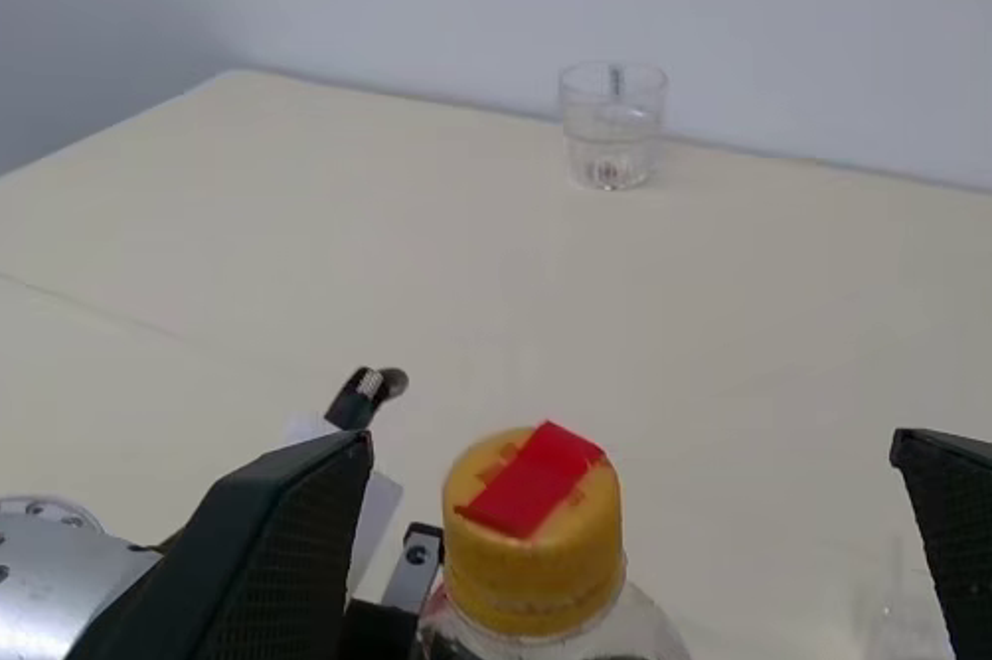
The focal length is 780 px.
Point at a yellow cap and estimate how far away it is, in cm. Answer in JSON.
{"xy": [530, 522], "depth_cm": 10.5}
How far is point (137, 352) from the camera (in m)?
0.49
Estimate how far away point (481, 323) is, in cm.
50.4
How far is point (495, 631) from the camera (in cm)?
11.6
